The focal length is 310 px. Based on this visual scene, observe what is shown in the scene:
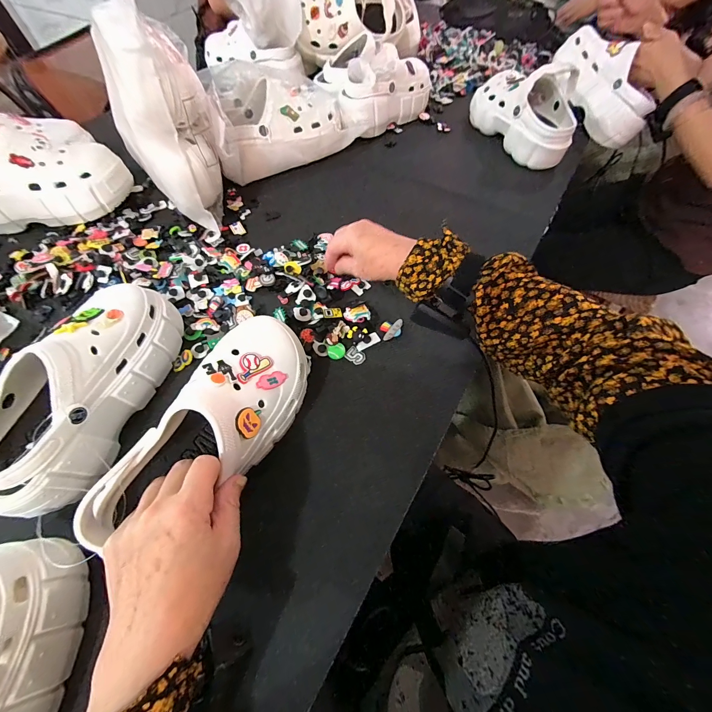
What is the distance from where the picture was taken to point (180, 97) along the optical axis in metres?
0.387

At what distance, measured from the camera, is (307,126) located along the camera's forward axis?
1.889 feet

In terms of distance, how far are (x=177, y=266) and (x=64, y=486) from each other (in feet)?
1.023

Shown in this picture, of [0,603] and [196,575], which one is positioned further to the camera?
[0,603]

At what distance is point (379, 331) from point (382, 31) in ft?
2.558

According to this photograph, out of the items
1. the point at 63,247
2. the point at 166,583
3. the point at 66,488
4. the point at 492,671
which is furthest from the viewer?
the point at 63,247

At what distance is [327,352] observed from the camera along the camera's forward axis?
1.320 ft

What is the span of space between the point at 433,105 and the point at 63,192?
0.778m

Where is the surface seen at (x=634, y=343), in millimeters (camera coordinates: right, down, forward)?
(213, -9, 235)

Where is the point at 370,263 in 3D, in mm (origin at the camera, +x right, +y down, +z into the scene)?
(16, -106, 353)

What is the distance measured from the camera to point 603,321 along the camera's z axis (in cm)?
26.1

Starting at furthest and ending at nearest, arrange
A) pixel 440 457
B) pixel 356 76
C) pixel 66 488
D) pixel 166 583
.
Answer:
pixel 440 457, pixel 356 76, pixel 66 488, pixel 166 583

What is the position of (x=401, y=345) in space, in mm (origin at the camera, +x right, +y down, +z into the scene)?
(63, -15, 417)

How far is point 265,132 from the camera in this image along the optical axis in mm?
545

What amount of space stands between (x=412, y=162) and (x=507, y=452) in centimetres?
82.1

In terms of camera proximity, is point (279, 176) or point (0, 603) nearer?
point (0, 603)

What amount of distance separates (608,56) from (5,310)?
1170 mm

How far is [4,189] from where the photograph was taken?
0.468m

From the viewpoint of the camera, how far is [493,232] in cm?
53.6

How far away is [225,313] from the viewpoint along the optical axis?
429 millimetres

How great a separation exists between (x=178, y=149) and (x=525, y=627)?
63.2 centimetres

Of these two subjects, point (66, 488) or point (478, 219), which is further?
point (478, 219)

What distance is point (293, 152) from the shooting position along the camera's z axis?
0.579 meters
